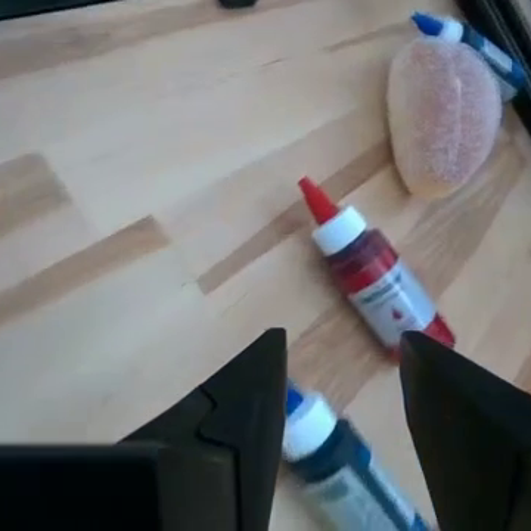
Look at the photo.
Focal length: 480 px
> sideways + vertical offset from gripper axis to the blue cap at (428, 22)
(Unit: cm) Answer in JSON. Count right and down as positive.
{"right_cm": 8.6, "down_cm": -10.3}
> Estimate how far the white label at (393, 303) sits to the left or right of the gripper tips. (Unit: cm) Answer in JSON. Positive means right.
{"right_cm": 3.7}
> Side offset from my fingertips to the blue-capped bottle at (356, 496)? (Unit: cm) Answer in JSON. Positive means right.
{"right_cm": 1.3}
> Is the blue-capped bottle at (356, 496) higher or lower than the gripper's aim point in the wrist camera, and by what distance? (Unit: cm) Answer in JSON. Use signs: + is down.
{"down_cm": 10.4}
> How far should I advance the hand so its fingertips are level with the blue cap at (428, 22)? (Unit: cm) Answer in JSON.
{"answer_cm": 30.6}
